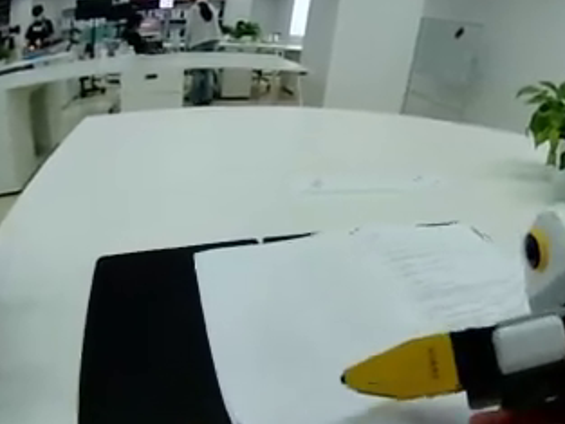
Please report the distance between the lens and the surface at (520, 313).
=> 0.32 meters
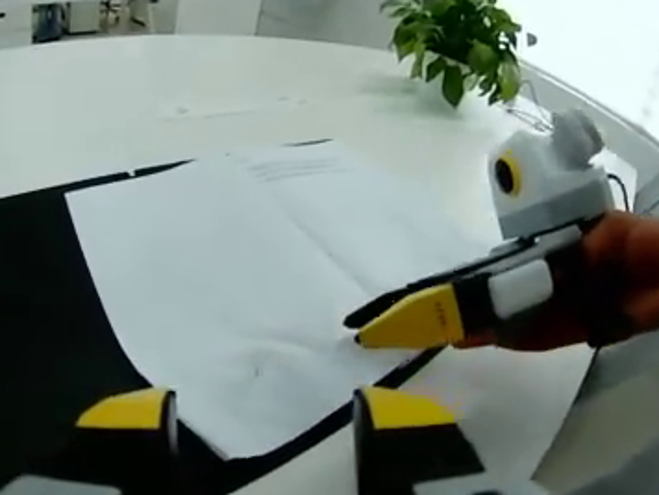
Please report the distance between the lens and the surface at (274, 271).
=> 0.31 meters
